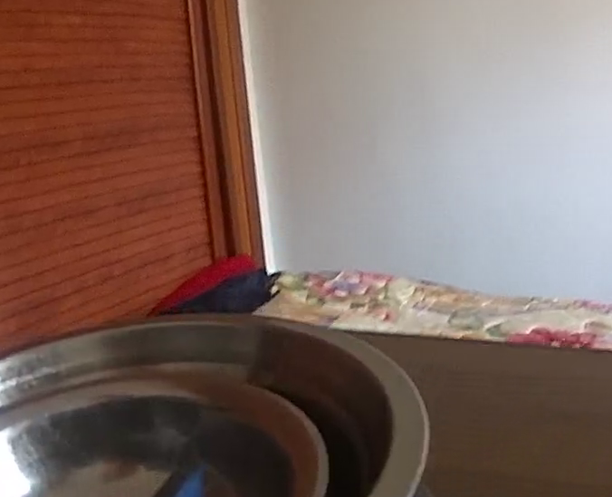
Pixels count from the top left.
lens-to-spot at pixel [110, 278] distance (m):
1.20
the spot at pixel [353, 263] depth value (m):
2.43
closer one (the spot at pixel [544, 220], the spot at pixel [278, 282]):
spot at pixel [278, 282]
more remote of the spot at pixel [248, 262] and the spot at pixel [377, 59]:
spot at pixel [377, 59]
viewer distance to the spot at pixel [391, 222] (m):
2.32
